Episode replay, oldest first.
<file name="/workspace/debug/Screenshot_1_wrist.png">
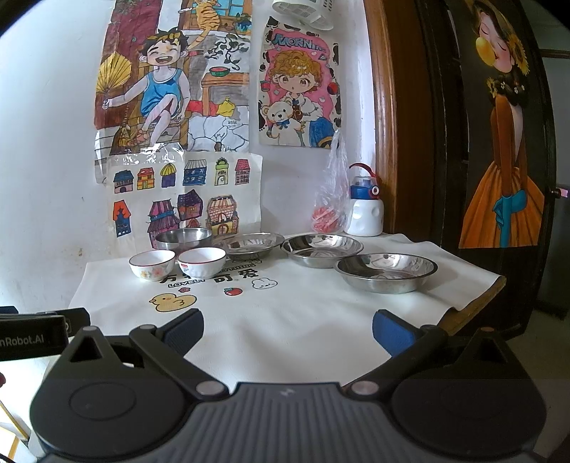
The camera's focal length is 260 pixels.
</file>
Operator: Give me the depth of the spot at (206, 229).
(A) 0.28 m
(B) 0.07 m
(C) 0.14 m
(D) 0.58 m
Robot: D
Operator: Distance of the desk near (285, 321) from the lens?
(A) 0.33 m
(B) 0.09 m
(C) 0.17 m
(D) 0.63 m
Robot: A
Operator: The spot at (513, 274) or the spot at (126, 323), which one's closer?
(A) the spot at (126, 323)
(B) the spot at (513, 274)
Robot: A
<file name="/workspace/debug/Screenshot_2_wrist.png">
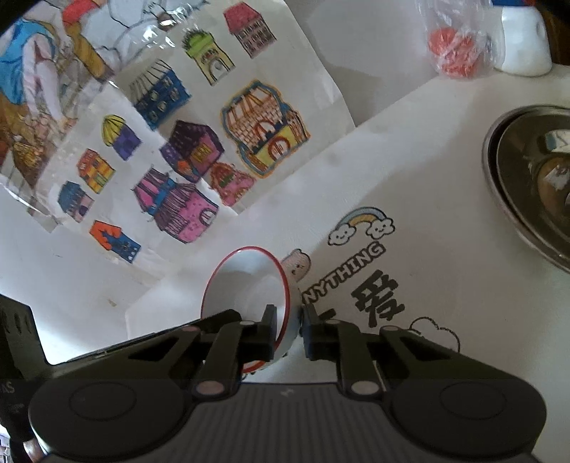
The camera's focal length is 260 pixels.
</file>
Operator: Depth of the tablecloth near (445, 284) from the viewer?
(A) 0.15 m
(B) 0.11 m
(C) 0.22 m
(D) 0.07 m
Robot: A
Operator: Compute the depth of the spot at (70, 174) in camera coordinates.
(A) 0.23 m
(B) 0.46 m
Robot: A
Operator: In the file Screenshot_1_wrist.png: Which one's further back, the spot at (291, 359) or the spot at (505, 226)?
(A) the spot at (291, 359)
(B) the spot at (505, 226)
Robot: B
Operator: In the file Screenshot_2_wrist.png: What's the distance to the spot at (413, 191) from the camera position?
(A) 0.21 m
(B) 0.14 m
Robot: A
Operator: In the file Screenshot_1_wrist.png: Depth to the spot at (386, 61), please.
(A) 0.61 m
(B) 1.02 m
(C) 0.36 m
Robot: A
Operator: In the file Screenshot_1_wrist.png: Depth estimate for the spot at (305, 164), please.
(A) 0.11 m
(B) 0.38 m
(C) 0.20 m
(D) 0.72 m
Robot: D
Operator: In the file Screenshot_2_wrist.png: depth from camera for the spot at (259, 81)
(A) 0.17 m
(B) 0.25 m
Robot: B
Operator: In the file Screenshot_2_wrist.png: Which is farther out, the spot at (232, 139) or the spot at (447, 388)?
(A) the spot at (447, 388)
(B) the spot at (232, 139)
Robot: B
